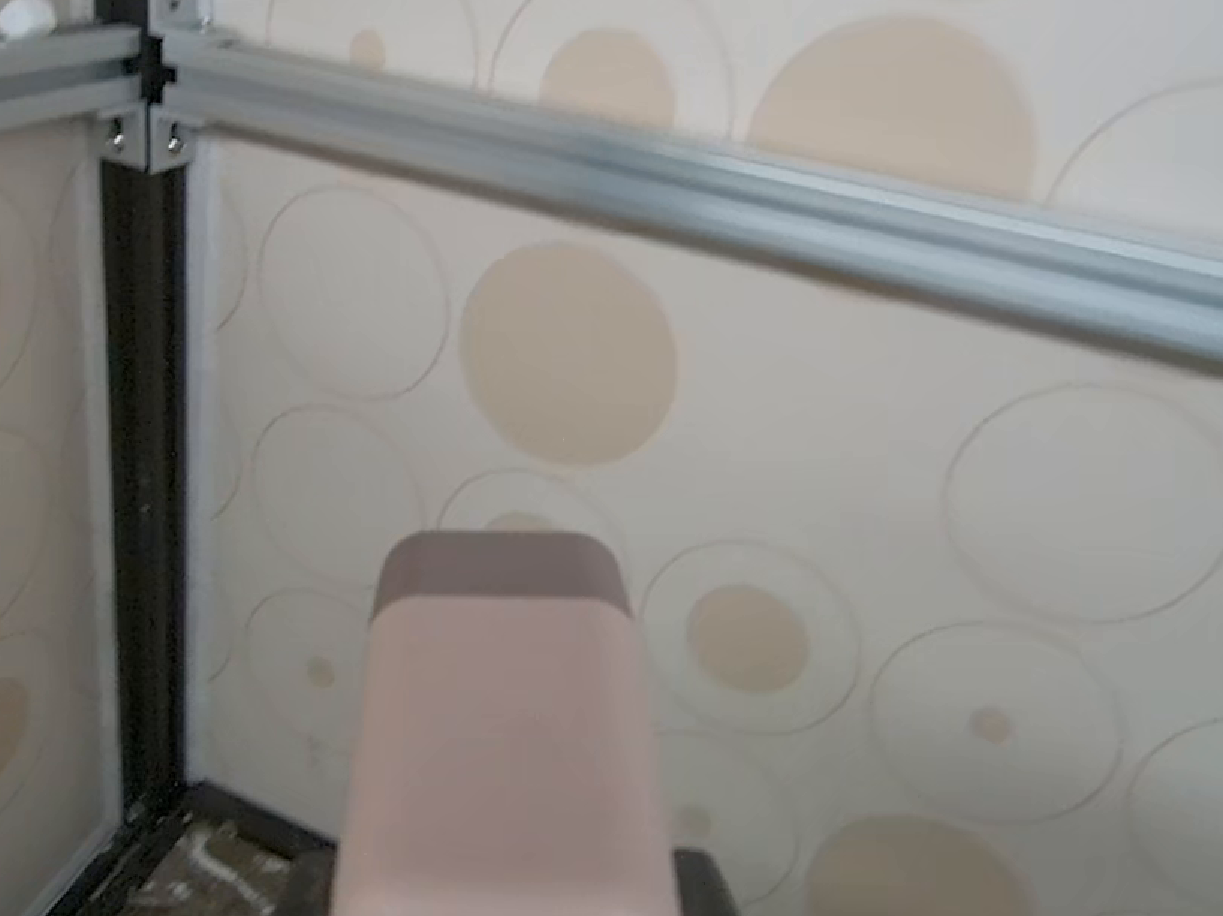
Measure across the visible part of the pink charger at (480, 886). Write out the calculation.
Actual size ~ 2.4 cm
Opposite edges: (334, 886), (674, 886)
Apparent size = 674 - 334 = 340 px
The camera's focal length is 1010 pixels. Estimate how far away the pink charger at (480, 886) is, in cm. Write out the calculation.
Depth = focal length * actual size / apparent size = 1010 * 2.4 / 340 = 7.1 cm
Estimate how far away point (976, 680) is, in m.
0.451
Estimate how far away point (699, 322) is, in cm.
44.0
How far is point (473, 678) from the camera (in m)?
0.087
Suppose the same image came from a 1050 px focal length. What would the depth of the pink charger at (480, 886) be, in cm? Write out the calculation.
Depth = focal length * actual size / apparent size = 1050 * 2.4 / 340 = 7.4 cm
